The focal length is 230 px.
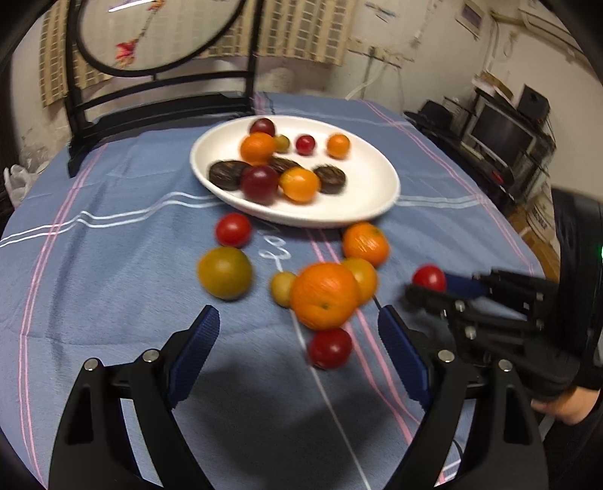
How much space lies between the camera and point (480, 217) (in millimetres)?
303

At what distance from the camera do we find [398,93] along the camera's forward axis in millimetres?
1021

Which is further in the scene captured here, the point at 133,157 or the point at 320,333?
the point at 133,157

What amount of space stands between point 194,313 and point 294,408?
0.097 metres

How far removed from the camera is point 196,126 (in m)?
0.359

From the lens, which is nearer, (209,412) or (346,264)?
(209,412)

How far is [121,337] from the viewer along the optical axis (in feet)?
0.414

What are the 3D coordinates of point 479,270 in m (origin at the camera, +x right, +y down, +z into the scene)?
(0.232, 0.029, 0.228)

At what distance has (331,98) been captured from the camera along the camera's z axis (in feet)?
1.898

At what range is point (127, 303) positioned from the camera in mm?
144

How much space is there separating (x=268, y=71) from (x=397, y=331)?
1145 mm

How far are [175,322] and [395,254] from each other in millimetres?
211

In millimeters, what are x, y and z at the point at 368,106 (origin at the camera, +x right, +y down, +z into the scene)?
(217, -436, 593)

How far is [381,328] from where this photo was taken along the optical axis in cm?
10.9

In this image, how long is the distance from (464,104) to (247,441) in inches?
70.87

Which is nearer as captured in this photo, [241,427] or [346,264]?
[241,427]

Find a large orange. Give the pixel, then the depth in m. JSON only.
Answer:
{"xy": [324, 296], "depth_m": 0.130}

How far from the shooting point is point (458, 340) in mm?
103
